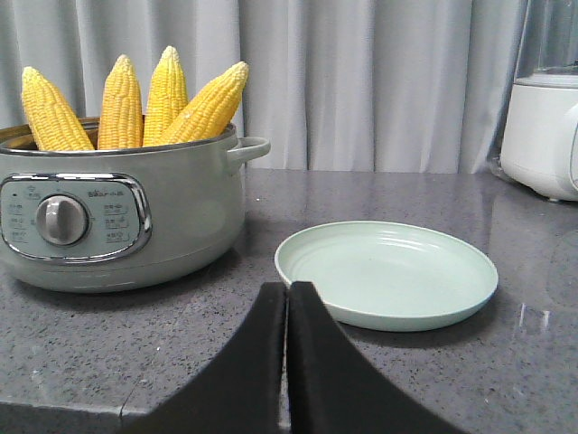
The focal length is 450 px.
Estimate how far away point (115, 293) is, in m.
0.41
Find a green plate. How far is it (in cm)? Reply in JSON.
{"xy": [386, 272], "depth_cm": 43.3}
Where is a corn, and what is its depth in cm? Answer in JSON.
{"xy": [136, 103], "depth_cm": 52.6}
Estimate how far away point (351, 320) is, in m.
0.34
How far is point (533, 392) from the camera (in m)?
0.29
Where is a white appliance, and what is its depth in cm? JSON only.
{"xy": [542, 136], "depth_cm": 64.8}
